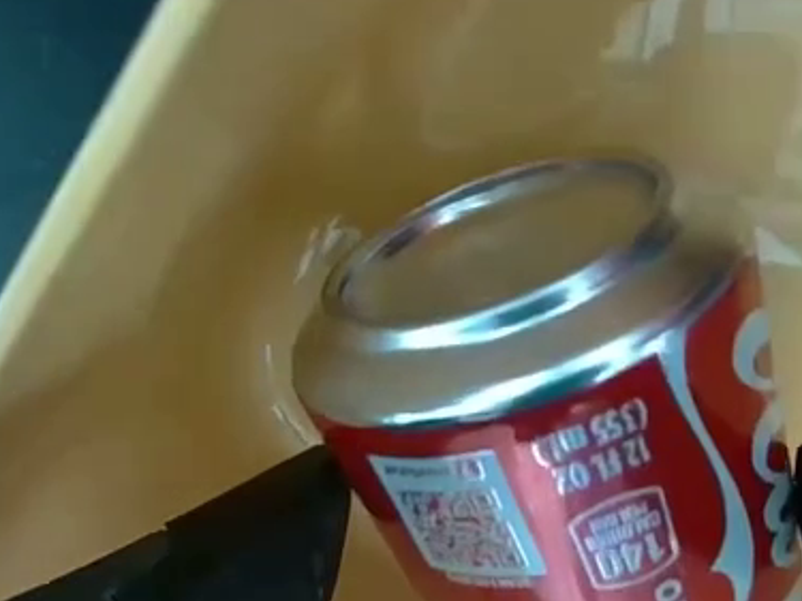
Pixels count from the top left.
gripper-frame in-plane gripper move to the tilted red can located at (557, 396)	left 0.004 m / up 0.025 m
